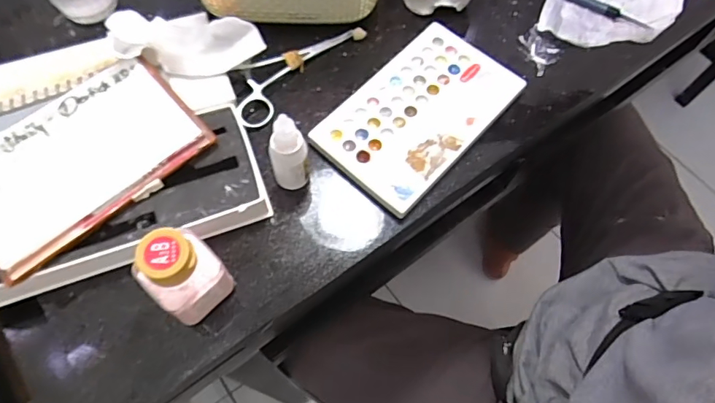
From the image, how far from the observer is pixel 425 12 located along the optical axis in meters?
0.429

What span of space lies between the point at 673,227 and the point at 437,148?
0.403 metres

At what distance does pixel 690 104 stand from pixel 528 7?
111.7 cm

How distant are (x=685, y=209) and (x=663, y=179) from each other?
4.6 cm

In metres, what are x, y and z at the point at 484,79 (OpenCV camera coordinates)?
(0.101, -0.097, 0.394)

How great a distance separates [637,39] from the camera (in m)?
0.427

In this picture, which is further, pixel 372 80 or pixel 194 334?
pixel 372 80

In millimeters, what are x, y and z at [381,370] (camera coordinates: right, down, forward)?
(26, 180, 521)

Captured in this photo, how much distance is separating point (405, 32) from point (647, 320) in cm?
33.1

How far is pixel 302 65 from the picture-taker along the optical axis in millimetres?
401

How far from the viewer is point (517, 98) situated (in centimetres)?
38.9

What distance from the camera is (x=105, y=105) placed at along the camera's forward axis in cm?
33.5

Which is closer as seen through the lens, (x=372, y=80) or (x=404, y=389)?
(x=372, y=80)

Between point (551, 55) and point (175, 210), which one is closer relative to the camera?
point (175, 210)

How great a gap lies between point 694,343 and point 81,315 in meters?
0.387

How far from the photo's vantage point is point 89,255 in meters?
0.308

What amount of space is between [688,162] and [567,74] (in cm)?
114.0

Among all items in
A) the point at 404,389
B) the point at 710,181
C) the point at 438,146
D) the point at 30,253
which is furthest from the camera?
the point at 710,181

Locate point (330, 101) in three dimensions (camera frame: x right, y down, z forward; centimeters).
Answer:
(-2.2, -8.0, 39.4)

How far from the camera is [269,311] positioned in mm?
321

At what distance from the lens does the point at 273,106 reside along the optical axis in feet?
1.265

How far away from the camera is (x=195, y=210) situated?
0.325 meters

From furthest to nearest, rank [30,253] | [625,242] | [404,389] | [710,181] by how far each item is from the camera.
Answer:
1. [710,181]
2. [625,242]
3. [404,389]
4. [30,253]
